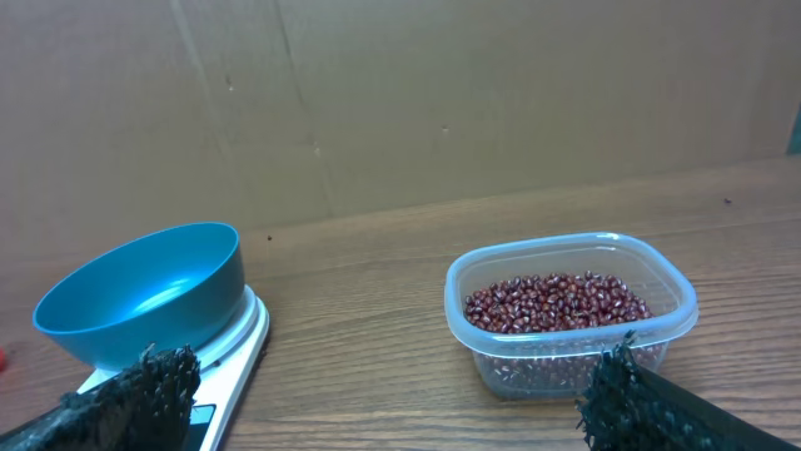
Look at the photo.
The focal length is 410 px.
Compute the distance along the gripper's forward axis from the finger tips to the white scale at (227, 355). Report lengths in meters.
0.201
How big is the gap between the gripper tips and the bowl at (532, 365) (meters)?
0.189
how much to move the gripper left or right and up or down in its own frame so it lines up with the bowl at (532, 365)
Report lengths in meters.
right 0.084 and down 0.116
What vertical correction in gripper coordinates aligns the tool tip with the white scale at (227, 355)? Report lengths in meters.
down 0.180
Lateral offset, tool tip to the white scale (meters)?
left 0.150
